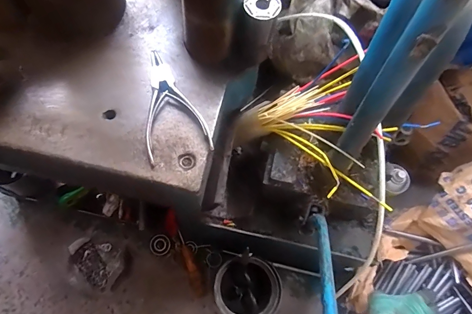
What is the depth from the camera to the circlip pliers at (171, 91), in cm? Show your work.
Opposite edges: (155, 50), (152, 167)
Real size across the line of sight ≈ 13.1 cm
Size in pixels = √((155 − 152)² + (167 − 50)²) = 117 px
Focal length ≈ 320 px
Distance from the camera = focal length × real size / size in pixels = 320 × 13.1 / 117 = 35.8 cm
